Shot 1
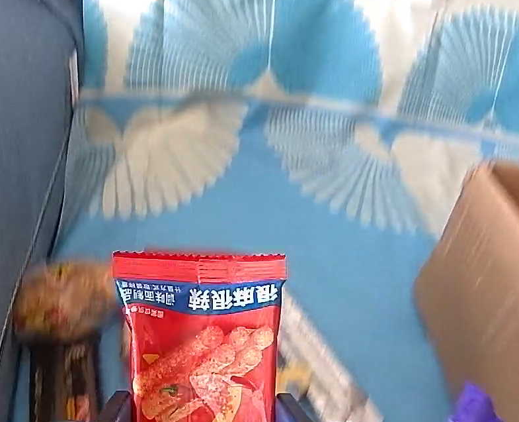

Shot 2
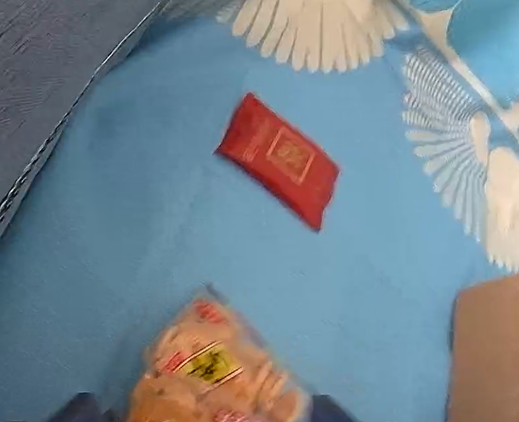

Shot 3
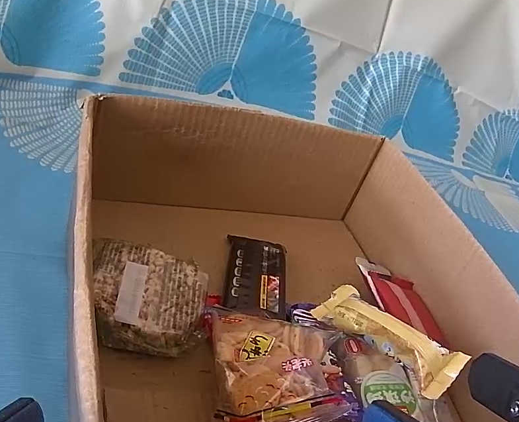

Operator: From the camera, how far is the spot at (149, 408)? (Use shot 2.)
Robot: I'd estimate 153 mm.
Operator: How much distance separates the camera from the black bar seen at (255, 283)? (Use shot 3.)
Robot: I'd say 363 mm.
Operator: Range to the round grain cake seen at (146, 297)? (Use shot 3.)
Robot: 308 mm.
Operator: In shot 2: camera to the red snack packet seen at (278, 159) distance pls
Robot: Looks like 297 mm.
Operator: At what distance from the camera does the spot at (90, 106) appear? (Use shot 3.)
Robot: It's 343 mm away.
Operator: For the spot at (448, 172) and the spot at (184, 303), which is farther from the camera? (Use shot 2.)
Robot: It's the spot at (448, 172).
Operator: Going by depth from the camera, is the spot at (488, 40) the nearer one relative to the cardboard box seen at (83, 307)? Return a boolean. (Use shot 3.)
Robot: false
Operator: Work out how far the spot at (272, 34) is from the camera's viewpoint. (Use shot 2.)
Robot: 338 mm or so.
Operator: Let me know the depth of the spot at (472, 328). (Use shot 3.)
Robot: 342 mm, roughly.
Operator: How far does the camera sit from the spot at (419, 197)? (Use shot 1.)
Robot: 492 mm.
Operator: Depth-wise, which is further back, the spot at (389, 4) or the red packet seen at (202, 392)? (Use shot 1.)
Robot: It's the spot at (389, 4).
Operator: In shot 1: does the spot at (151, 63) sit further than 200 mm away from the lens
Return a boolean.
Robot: true
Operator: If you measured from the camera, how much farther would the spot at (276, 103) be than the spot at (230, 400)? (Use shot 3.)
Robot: About 425 mm further away.
